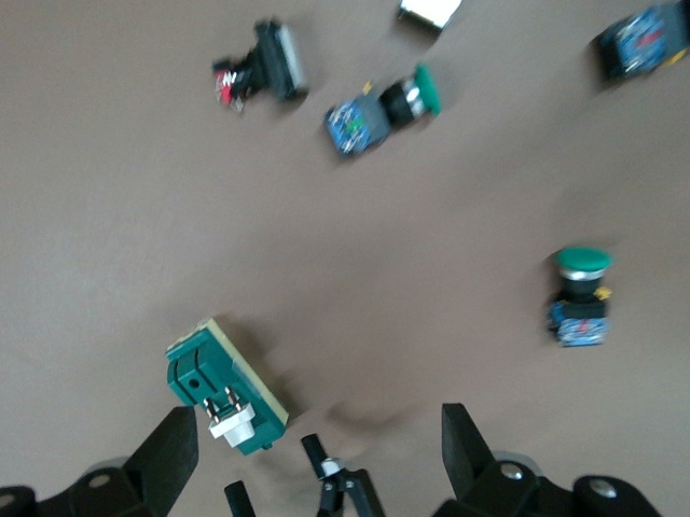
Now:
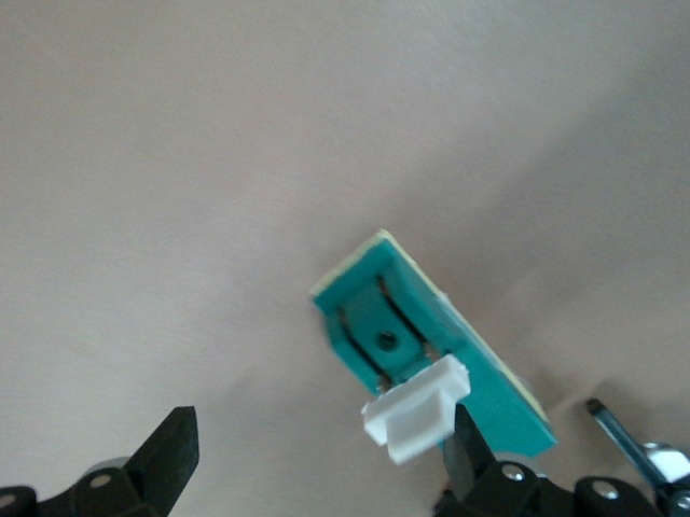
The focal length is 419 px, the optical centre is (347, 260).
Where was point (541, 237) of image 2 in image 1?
[293, 333]
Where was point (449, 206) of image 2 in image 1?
[246, 311]
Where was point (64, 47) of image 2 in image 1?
[33, 193]
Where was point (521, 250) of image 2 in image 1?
[283, 338]
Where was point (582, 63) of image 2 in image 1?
[315, 254]
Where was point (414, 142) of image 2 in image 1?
[230, 277]
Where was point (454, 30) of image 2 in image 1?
[253, 228]
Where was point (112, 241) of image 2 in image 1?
[52, 301]
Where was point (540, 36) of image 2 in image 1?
[296, 238]
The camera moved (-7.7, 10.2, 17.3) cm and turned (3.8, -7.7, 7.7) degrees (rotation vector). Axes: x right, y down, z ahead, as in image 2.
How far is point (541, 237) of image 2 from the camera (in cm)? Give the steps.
In image 1: (293, 333)
Lens distortion: small
With the camera's turn undone = (293, 333) rotated by (-3.8, 7.7, -7.7) degrees = (361, 364)
Parallax in x = 361 - 541 = -180 px
Pixels from centre = 361 - 347 = 14 px
Depth = (focal length · move right - pixels from centre · move ahead) / parallax = (419 · (-7.7) - 14 · 17.3) / (-180) = (-3226.3 - 242.2) / (-180) = -3468.5 / (-180) = 19.3 cm
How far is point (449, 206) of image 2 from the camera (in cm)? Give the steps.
In image 1: (246, 311)
Lens distortion: small
With the camera's turn undone = (246, 311) rotated by (-3.8, 7.7, -7.7) degrees = (313, 347)
Parallax in y = 347 - 206 = 141 px
Pixels from centre = 347 - 260 = 87 px
Depth = (focal length · move down - pixels from centre · move ahead) / parallax = (419 · 10.2 - 87 · 17.3) / 141 = (4273.8 - 1505.1) / 141 = 2768.7 / 141 = 19.6 cm
